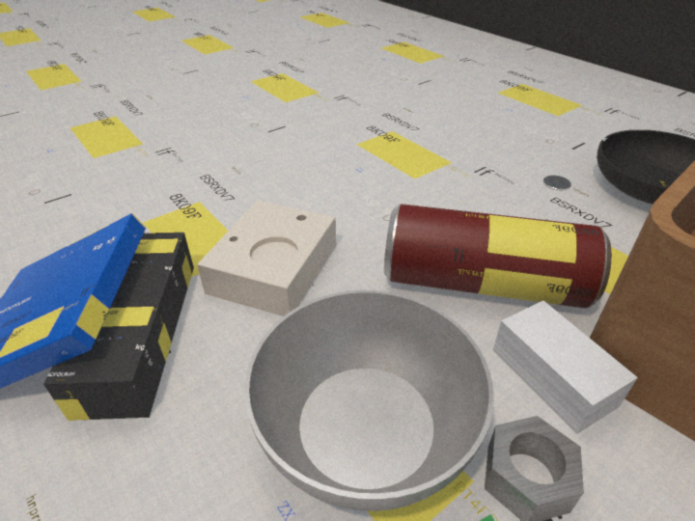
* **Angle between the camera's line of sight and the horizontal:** 40 deg
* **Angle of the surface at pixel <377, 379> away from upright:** 90 deg
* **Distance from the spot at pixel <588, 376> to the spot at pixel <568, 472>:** 53 mm
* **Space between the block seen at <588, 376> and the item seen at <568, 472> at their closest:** 20 mm
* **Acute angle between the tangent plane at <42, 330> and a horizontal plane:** 27 deg
